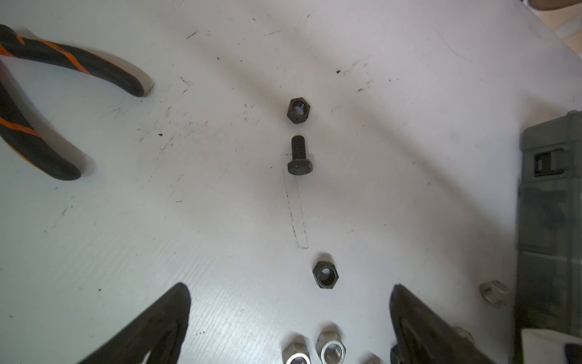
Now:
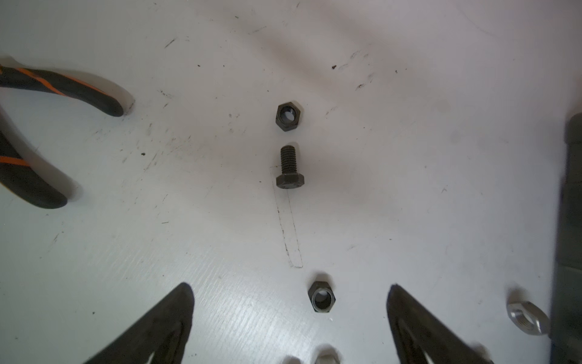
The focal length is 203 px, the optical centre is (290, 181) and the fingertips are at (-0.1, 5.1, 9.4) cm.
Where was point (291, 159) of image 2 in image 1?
[301, 147]
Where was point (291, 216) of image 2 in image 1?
[299, 200]
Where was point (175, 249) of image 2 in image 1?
[188, 227]
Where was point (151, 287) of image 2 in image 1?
[162, 264]
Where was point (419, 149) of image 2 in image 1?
[408, 148]
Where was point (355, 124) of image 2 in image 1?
[356, 122]
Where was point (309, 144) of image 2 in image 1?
[315, 136]
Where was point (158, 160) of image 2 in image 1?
[175, 141]
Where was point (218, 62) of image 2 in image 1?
[236, 57]
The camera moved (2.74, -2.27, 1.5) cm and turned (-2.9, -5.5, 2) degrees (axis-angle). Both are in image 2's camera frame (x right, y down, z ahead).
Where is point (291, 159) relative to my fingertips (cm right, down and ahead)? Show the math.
Match in image 1: (301, 147)
Lens distortion: small
Corrected for the turn = (301, 147) rotated by (2.9, 5.5, -2) degrees = (320, 135)
Parallax in x = 320 − 291 = 29 px
Pixels from centre = 320 − 290 = 30 px
Depth = (focal length × move right − pixels from centre × move ahead) / parallax = (203 × 2.74 − 30 × 1.5) / 29 = (556.22 − 45) / 29 = 511.22 / 29 = 17.6 cm
Right of the camera = (x − centre x) × depth / focal length = (291 − 290) × 17.6 / 203 = 0.1 cm
Down from the camera = (y − centre y) × depth / focal length = (159 − 181) × 17.6 / 203 = -1.9 cm
From the fingertips = (right, down, depth) − fingertips = (0.1, -1.9, 17.6) − (-0.1, 5.1, 9.4) = (0.2, -7.0, 8.2) cm
Between the fingers? no
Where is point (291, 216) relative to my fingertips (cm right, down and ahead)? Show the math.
Match in image 1: (299, 200)
Lens distortion: small
Corrected for the turn = (299, 200) rotated by (2.9, 5.5, -2) degrees = (319, 189)
Parallax in x = 319 − 291 = 28 px
Pixels from centre = 319 − 290 = 29 px
Depth = (focal length × move right − pixels from centre × move ahead) / parallax = (203 × 2.74 − 29 × 1.5) / 28 = (556.22 − 43.5) / 28 = 512.72 / 28 = 18.3 cm
Right of the camera ≈ 0.1 cm
Down from the camera ≈ 2.9 cm
From the fingertips = (right, down, depth) − fingertips = (0.1, 2.9, 18.3) − (-0.1, 5.1, 9.4) = (0.2, -2.2, 8.9) cm
Between the fingers? no
